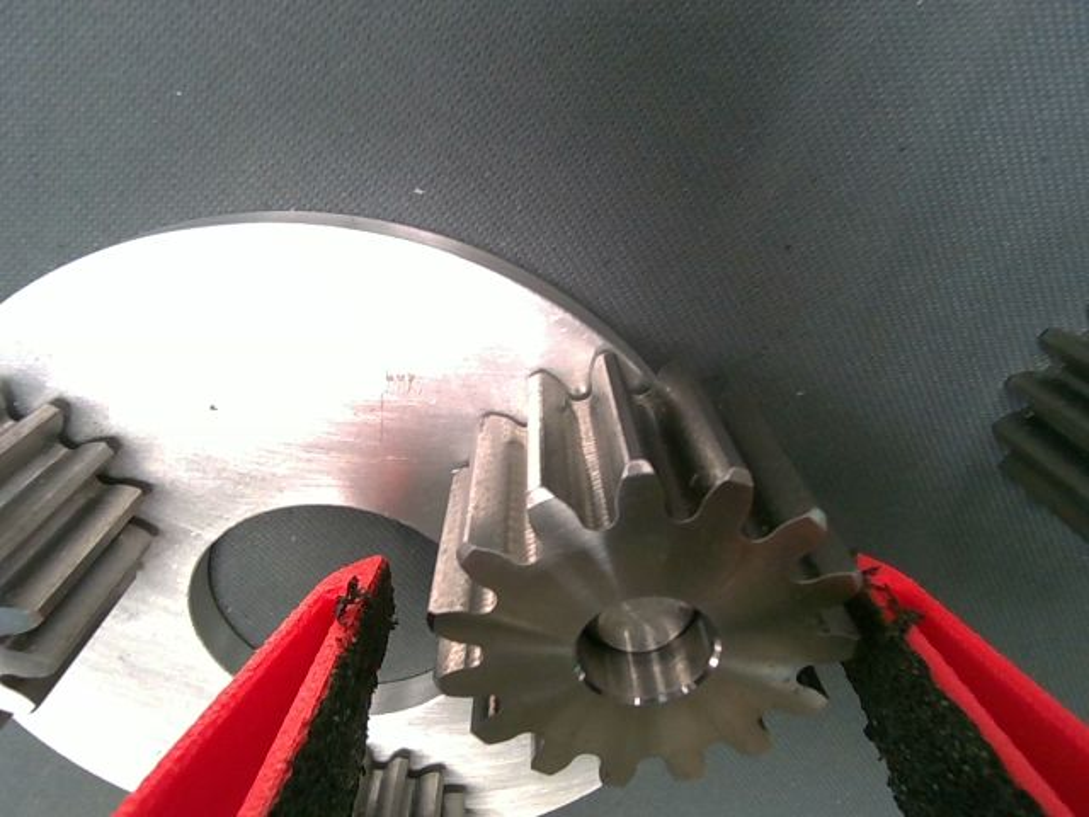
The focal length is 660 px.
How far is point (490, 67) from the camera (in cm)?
8.4
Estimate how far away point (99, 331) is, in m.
0.090
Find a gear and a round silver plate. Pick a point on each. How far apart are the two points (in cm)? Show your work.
Gear: pixel (708, 639), depth ≈ 8.0 cm
Round silver plate: pixel (269, 361), depth ≈ 9.3 cm
Offset across the image ≈ 6.9 cm
Depth offset = 9.3 − 8.0 = 1.3 cm
Total distance = √(offset across the image² + depth offset²) = √(6.9² + 1.3²) = 7.0 cm
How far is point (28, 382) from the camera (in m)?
0.093
